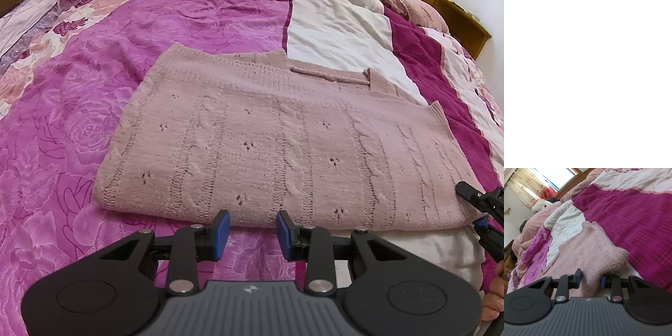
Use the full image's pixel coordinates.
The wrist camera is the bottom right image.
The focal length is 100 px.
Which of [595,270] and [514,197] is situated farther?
[514,197]

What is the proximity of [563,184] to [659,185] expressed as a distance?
9.131 ft

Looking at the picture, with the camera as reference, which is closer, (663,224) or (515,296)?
(515,296)

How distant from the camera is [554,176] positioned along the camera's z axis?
1.961 m

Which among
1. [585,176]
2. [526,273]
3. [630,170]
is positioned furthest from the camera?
[585,176]

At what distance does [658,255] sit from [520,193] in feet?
10.062

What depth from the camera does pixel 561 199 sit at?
2.254 feet

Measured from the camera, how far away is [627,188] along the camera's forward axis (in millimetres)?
258

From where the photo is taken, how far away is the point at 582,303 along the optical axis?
5.3 centimetres

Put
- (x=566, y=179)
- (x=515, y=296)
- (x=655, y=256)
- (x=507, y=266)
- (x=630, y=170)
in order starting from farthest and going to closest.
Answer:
(x=566, y=179) > (x=507, y=266) > (x=630, y=170) > (x=655, y=256) > (x=515, y=296)

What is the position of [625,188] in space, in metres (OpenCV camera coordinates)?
(0.134, -0.224, 0.265)

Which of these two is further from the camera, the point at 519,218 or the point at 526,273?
the point at 519,218

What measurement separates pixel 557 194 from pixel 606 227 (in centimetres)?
244.4

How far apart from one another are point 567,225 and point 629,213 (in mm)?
378

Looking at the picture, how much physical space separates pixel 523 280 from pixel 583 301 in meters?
0.898

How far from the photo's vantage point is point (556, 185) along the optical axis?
6.990 ft

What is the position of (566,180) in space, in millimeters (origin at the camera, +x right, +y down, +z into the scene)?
(-608, -1996, 2108)

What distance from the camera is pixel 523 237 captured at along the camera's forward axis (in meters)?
1.037

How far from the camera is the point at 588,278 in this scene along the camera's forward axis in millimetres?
120

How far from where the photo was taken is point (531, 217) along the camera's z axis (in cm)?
104.9

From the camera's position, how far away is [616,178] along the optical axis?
0.385 meters

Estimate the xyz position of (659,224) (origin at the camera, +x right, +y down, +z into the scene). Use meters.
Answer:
(0.115, -0.043, 0.120)

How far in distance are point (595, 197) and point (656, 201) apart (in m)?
0.372
